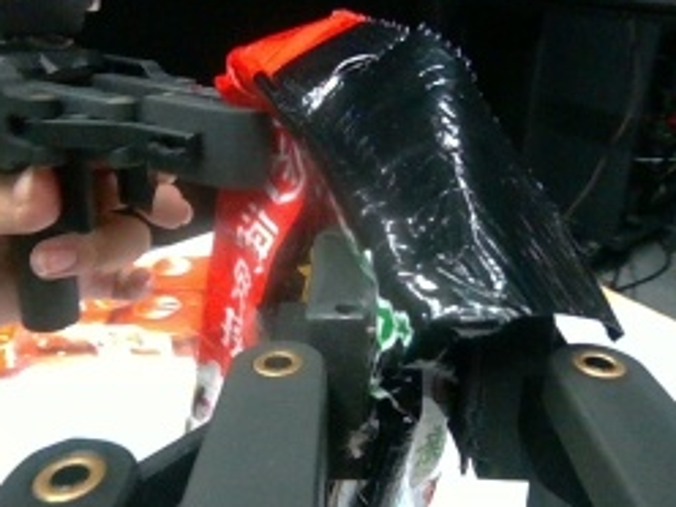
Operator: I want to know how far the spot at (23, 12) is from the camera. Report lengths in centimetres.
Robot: 21.8 cm
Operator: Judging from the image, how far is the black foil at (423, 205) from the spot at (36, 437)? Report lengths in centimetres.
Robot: 41.2 cm
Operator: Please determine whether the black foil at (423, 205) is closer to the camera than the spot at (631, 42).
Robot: yes
